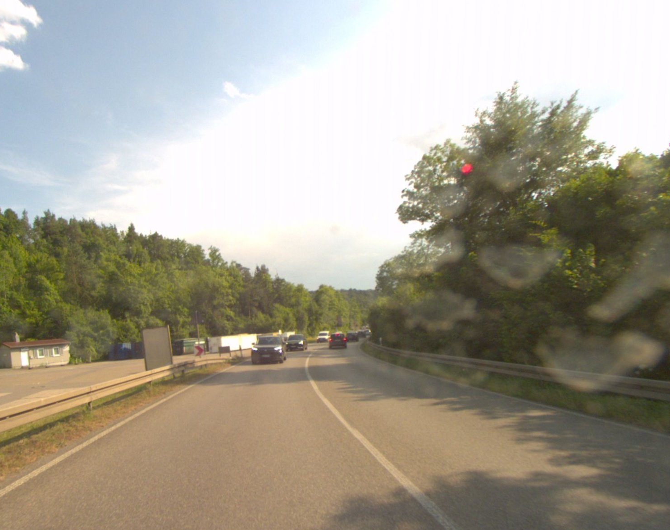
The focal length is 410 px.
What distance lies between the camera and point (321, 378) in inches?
611

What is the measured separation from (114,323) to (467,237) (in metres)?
61.7

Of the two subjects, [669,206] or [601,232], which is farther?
[601,232]

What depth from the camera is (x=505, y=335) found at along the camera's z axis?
14195 millimetres

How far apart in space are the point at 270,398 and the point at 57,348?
57.2 m

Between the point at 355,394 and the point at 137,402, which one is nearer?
the point at 137,402

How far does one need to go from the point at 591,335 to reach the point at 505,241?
8.36m

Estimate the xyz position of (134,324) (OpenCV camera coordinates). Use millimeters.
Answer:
(-35909, 9989, 67231)

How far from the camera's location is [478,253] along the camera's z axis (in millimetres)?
20614

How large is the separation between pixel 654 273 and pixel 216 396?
12271mm

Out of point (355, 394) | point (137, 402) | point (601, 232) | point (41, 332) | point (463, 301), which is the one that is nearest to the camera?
point (137, 402)

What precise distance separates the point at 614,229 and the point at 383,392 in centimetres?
1079

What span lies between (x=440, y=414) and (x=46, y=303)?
71.4 m

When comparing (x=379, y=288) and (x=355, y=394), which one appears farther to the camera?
(x=379, y=288)

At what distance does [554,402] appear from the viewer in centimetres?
945

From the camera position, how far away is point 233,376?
16290 millimetres

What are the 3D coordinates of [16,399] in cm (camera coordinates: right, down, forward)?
(-1561, 634, 1657)

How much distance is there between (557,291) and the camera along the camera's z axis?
517 inches

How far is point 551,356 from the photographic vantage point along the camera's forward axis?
496 inches

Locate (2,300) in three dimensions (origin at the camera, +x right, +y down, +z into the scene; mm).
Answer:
(-49096, 4342, 51804)

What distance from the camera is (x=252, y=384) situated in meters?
13.7

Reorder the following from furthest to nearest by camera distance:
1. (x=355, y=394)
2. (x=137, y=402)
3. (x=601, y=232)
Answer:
(x=601, y=232)
(x=355, y=394)
(x=137, y=402)

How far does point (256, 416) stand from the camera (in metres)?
8.27
